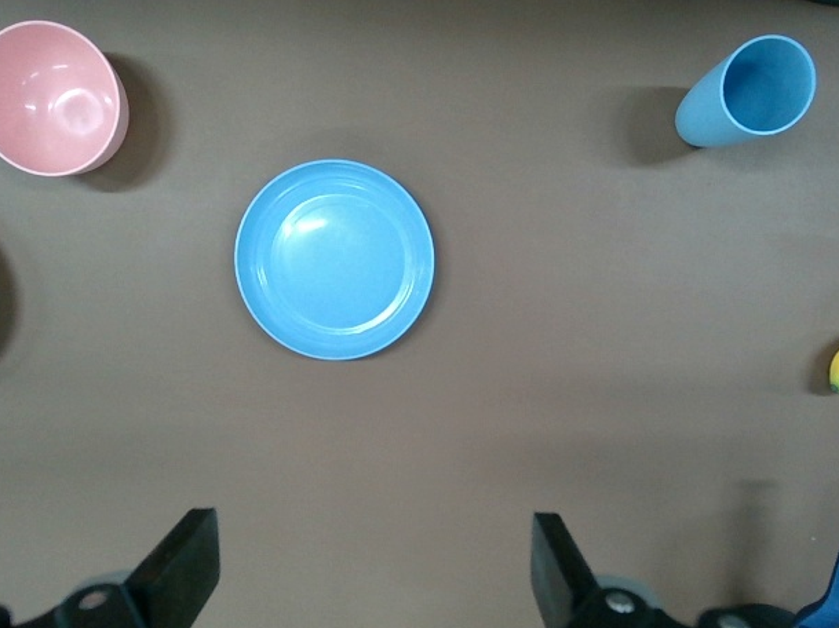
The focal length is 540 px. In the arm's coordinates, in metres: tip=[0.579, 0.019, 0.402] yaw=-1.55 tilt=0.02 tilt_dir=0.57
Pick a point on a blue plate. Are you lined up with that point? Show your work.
Blue plate: pixel (334, 249)
Going straight down, the gripper lands at: (405, 350)
Error right in the image ≈ -0.072 m
Error up in the image ≈ 0.106 m
Image right, in the arm's axes = (cos(yaw), sin(yaw)) = (cos(-1.55), sin(-1.55)) = (0.021, -1.000)
Image up, in the arm's axes = (-sin(yaw), cos(yaw)) = (1.000, 0.021)
Move = error right * image right + error up * image up = -0.072 * (0.021, -1.000) + 0.106 * (1.000, 0.021) = (0.104, 0.074) m
Target = tip + move = (0.579, 0.019) + (0.104, 0.074) = (0.683, 0.093) m
Distance to move = sqrt(0.104^2 + 0.074^2) = 0.128 m
Lined up (within 0.02 m)? 0.128 >= 0.02, so no
